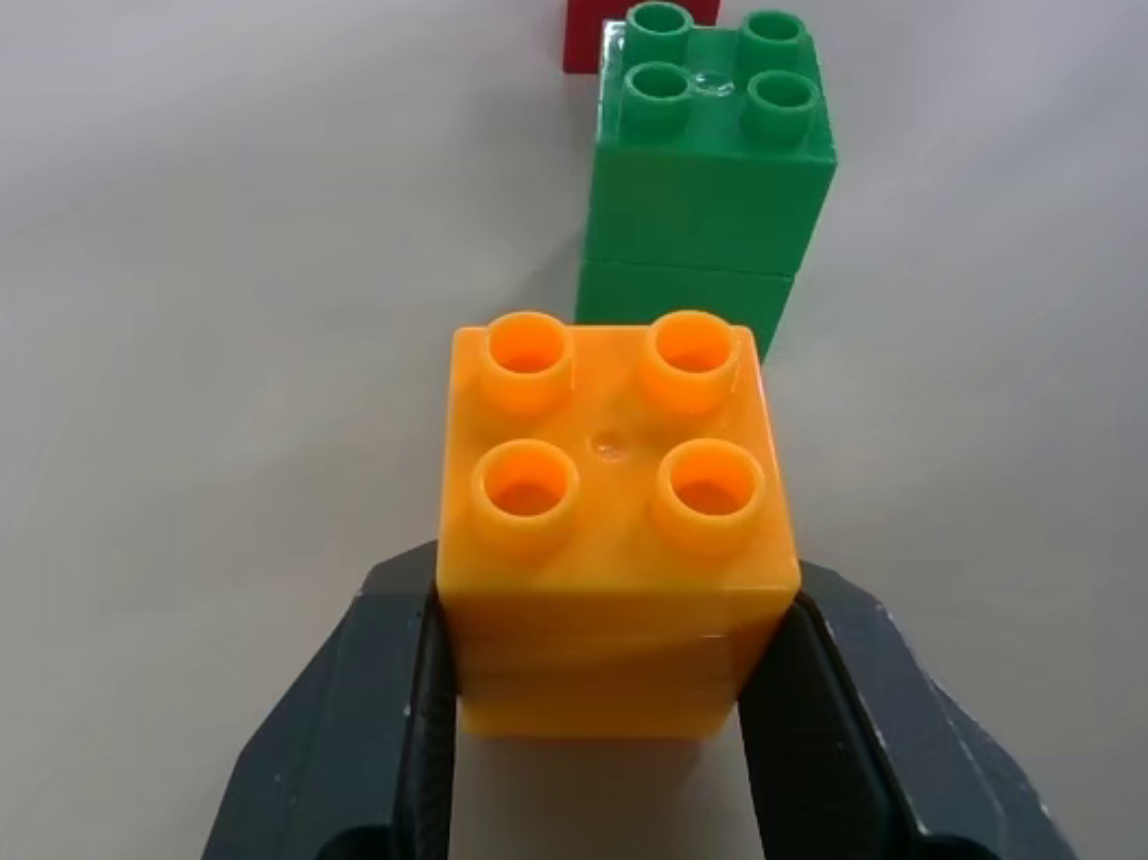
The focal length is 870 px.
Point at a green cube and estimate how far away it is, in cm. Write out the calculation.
Position in the image: (708, 169)
Endpoints: (598, 129), (835, 148)
Span in pixels = sqrt((835 - 598)^2 + (148 - 129)^2) = 238 px
Actual span ≈ 3.1 cm
Distance from the camera = focal length * actual span / span in pixels = 870 * 3.1 / 238 = 11.3 cm
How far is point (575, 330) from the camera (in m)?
0.092
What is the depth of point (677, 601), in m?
0.076
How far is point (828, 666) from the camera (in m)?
0.071
